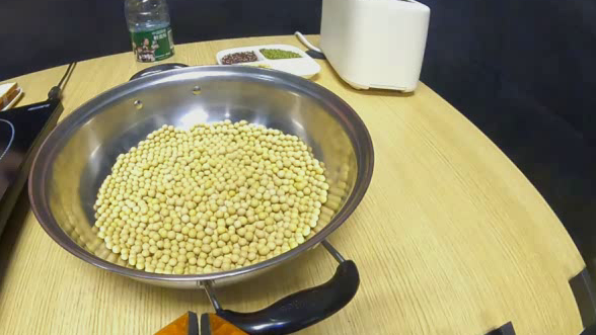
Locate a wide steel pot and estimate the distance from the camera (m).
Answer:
(113, 110), 0.257 m

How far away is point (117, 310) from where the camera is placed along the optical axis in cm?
16.6

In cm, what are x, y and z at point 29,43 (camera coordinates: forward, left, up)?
(49.9, 57.4, 34.4)

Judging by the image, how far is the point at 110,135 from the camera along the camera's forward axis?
0.258m

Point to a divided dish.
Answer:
(267,59)

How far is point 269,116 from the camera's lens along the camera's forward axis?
0.998 feet

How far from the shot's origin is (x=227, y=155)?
0.901 ft

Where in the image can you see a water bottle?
(147, 14)

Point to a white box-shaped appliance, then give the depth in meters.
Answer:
(373,35), 0.392 meters

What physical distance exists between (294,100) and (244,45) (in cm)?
40.3

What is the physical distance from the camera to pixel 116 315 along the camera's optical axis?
163 mm

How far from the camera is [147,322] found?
6.50 inches

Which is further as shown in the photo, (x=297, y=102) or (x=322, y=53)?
(x=322, y=53)

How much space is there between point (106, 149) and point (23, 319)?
182mm

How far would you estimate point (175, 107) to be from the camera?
0.298 m

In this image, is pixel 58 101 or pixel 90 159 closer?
pixel 90 159

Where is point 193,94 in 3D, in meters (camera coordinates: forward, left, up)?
(0.300, 0.099, 0.082)

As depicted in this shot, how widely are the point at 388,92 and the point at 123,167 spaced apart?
38.3cm

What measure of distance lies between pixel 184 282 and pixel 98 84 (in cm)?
47.7

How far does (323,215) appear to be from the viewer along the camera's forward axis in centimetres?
23.1

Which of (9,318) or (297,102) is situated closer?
(9,318)
